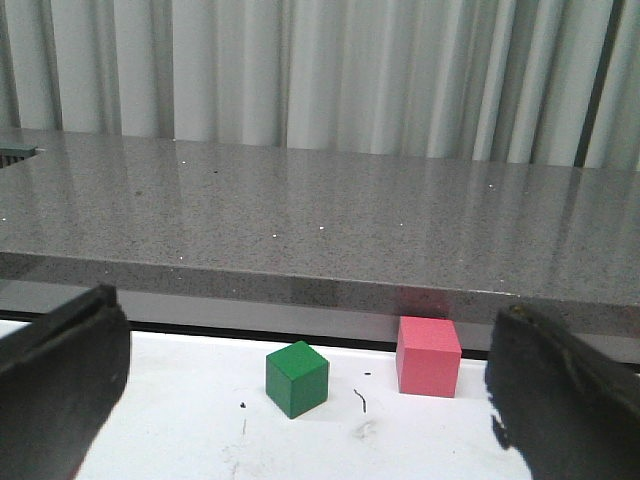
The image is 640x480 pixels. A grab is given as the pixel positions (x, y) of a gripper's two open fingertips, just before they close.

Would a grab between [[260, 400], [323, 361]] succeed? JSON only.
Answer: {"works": true}

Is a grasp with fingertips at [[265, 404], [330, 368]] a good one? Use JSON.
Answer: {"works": true}

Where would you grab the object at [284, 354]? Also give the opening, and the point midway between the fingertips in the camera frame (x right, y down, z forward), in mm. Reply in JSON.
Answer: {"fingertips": [[259, 377], [335, 389]], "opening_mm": 82, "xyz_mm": [-25, 174, 518]}

